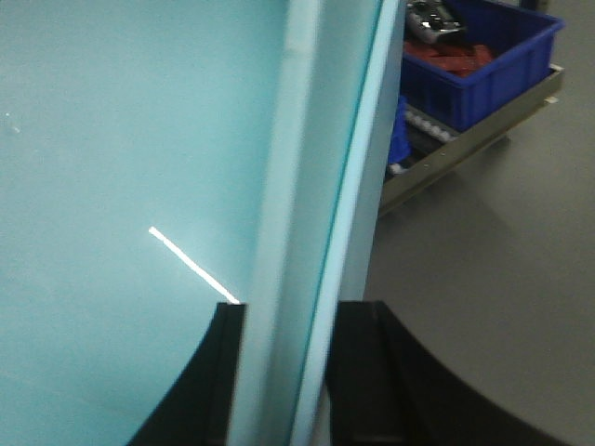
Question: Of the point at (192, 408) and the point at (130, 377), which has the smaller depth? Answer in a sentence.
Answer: Weighing the point at (192, 408) against the point at (130, 377) for camera distance, the nearer is the point at (192, 408).

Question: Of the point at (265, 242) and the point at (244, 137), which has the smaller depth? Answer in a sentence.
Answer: Weighing the point at (265, 242) against the point at (244, 137) for camera distance, the nearer is the point at (265, 242).

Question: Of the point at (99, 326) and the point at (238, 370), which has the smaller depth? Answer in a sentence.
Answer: Weighing the point at (99, 326) against the point at (238, 370) for camera distance, the nearer is the point at (238, 370).

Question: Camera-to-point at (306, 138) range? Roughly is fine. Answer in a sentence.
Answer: The point at (306, 138) appears at a camera distance of 0.09 metres.

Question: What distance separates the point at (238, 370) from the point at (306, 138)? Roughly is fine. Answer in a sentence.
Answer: Measured in 3D, the distance from the point at (238, 370) to the point at (306, 138) is 0.04 metres.

